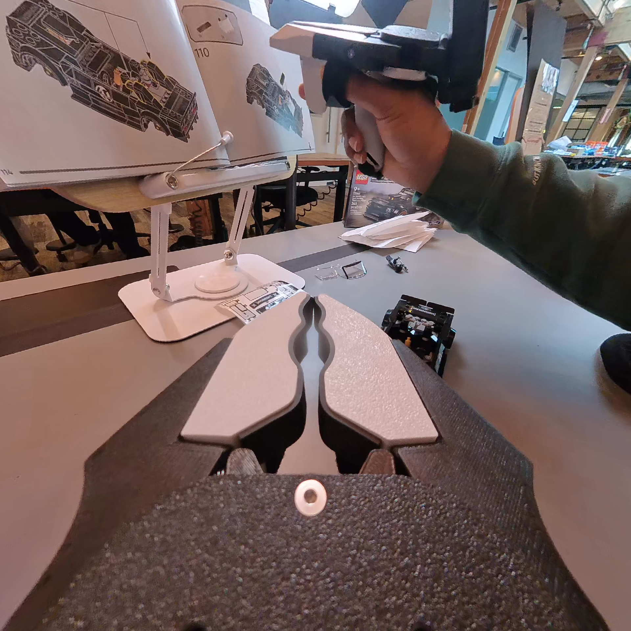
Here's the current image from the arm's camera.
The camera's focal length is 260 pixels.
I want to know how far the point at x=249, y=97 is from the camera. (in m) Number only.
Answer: 0.274
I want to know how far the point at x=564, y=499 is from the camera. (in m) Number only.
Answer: 0.180
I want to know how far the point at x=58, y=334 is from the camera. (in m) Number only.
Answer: 0.293
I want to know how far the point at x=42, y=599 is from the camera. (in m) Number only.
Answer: 0.040
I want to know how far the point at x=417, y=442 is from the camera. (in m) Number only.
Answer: 0.063
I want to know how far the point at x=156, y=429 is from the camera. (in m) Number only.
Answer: 0.064
